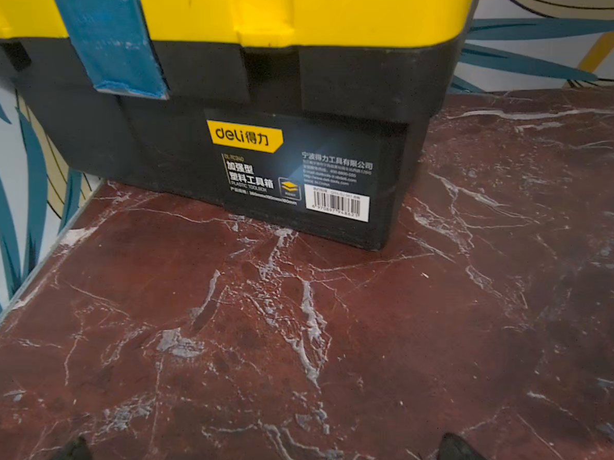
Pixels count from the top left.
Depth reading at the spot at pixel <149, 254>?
25.8cm
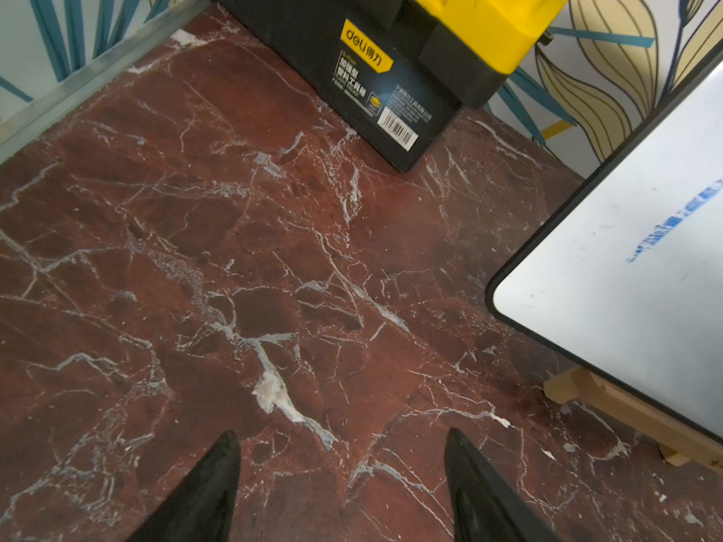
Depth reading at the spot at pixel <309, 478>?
19.5cm
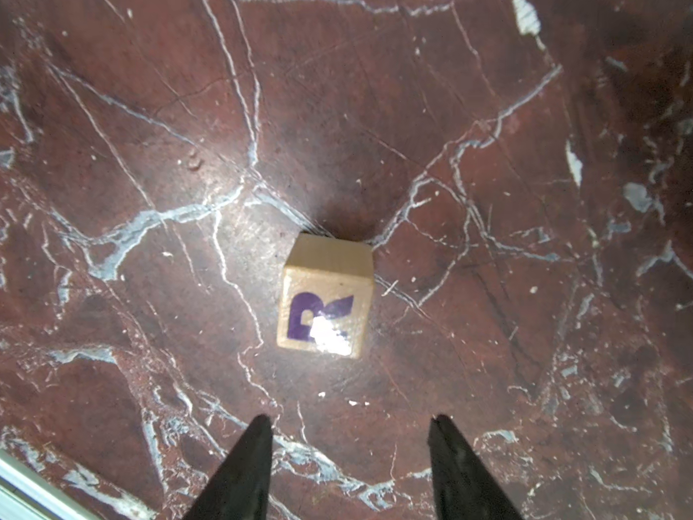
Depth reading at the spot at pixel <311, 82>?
11.1cm
